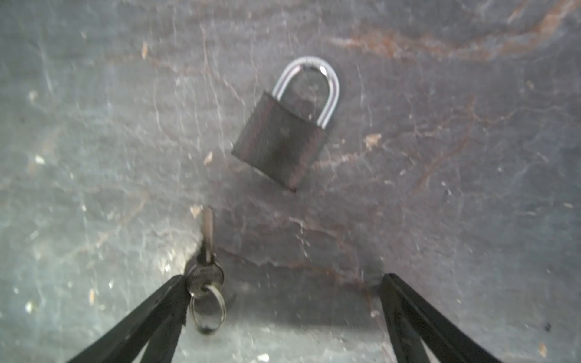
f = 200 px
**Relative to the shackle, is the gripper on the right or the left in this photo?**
left

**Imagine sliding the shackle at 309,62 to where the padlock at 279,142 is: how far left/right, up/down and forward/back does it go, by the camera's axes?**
1.2cm left / 3.2cm down / 0.3cm back

